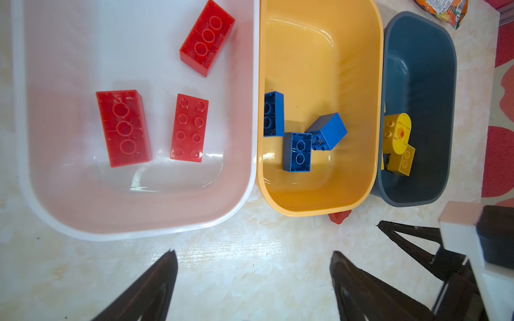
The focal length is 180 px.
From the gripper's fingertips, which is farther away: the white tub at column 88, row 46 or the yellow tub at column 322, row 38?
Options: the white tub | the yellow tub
the yellow tub

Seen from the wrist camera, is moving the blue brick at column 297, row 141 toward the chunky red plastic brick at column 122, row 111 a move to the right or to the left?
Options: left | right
left

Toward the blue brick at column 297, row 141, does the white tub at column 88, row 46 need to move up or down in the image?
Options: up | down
down

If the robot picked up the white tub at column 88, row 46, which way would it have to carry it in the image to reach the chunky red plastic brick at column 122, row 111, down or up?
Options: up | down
down

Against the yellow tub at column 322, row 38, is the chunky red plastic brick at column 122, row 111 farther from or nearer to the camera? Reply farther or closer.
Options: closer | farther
closer

